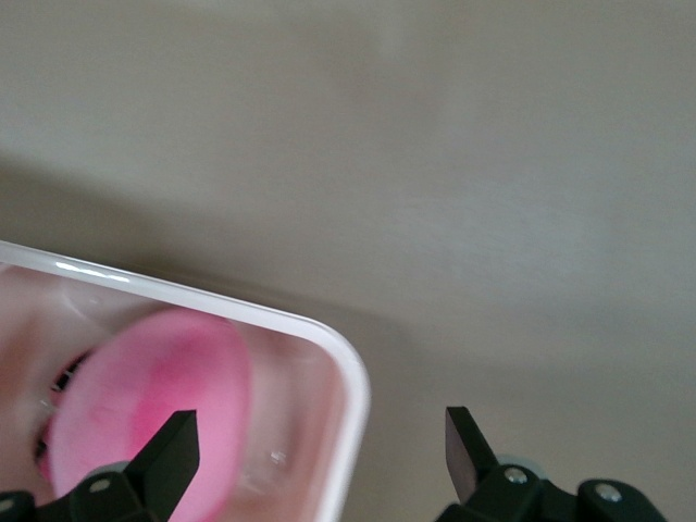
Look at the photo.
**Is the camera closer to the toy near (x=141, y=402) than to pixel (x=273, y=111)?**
yes

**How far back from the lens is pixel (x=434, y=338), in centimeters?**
45.2

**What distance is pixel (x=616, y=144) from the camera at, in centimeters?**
45.3

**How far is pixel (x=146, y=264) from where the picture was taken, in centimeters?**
43.1

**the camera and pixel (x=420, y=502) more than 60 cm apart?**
no

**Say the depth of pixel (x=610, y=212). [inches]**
18.0

